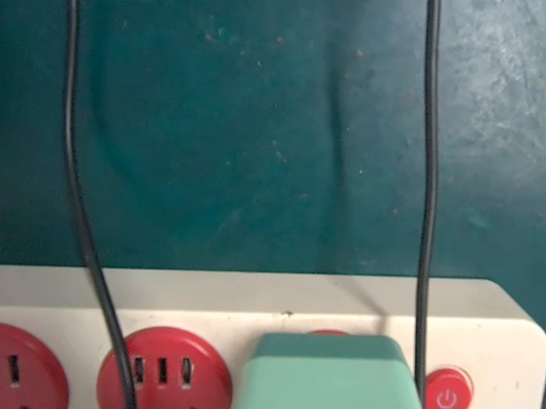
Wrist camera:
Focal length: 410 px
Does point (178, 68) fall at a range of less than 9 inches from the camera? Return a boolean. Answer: True
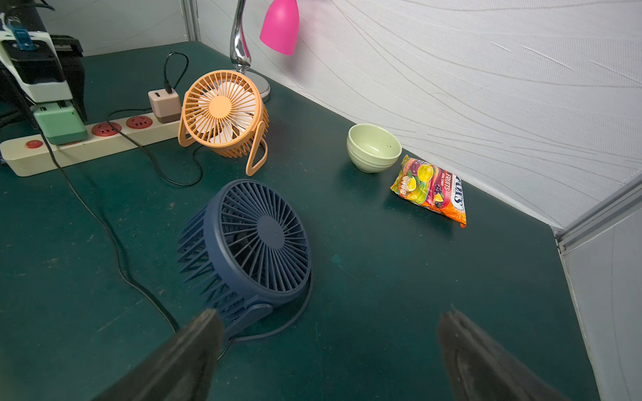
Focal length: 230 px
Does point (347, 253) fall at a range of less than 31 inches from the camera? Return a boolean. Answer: True
